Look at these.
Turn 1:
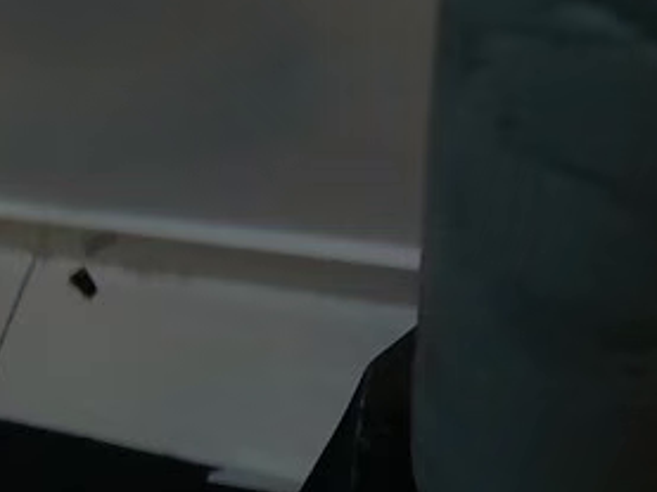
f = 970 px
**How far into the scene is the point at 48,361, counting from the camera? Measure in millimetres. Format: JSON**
{"value_mm": 791}

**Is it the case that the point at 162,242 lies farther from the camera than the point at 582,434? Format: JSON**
{"value": true}

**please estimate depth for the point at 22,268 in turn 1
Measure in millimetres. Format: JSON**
{"value_mm": 829}

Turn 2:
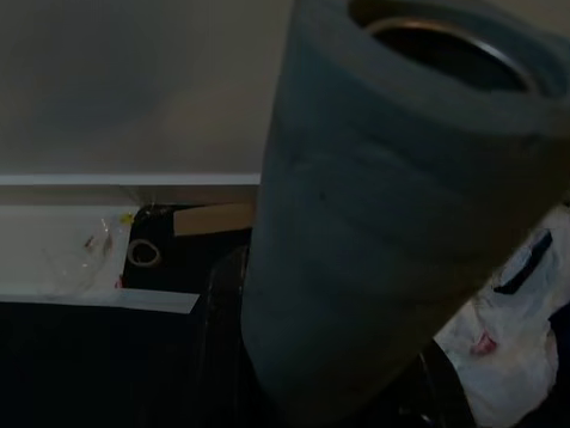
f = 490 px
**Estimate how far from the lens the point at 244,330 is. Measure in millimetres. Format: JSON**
{"value_mm": 65}

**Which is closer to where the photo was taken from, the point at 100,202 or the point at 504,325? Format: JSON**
{"value": "point at 504,325"}

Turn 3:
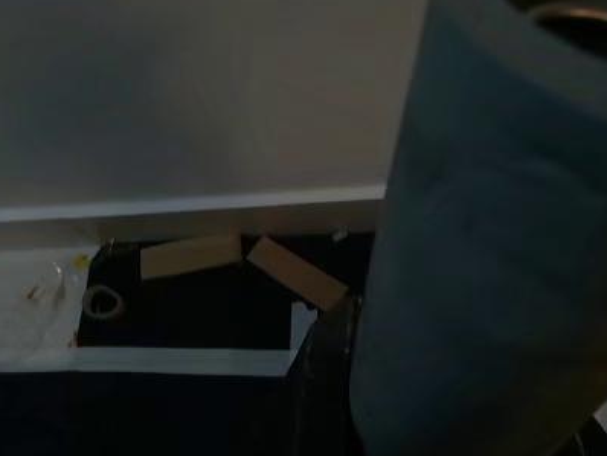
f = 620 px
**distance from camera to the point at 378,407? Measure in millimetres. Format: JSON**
{"value_mm": 61}

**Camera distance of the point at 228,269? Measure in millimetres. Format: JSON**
{"value_mm": 705}

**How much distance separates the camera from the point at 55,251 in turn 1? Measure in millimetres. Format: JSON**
{"value_mm": 807}

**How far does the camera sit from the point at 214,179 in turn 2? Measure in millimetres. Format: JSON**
{"value_mm": 624}

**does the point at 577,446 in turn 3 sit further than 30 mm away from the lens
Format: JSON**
{"value": true}

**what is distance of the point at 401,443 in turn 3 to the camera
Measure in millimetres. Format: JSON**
{"value_mm": 60}

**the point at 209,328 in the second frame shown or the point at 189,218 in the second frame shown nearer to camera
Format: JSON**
{"value": "point at 209,328 in the second frame shown"}

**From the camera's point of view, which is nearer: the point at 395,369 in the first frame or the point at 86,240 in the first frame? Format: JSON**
{"value": "point at 395,369 in the first frame"}

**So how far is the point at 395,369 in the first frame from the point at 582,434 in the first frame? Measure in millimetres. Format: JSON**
{"value_mm": 28}

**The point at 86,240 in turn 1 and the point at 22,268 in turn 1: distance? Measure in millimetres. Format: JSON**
{"value_mm": 90}

